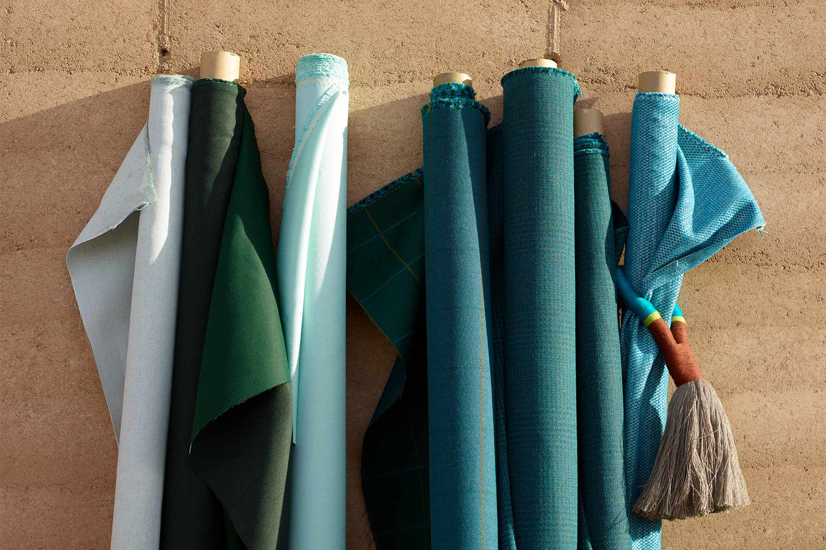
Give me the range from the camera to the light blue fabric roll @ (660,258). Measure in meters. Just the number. 1.72
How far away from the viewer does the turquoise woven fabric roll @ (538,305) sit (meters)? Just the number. 1.66
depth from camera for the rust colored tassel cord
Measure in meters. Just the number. 1.63
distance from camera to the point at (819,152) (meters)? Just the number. 1.85
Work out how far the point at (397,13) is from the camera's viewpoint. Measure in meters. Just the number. 1.89
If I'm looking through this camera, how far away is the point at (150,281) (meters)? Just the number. 1.71
